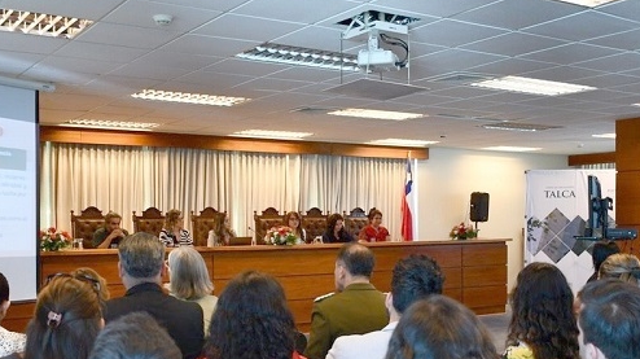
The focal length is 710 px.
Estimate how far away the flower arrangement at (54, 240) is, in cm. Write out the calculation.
Edges: (39, 239), (72, 239)
Physical span ≈ 36.3 cm
Span in the image = 72 - 39 = 33 px
Distance from the camera = focal length · physical span / span in the image = 710 · 36.3 / 33 = 781.0 cm
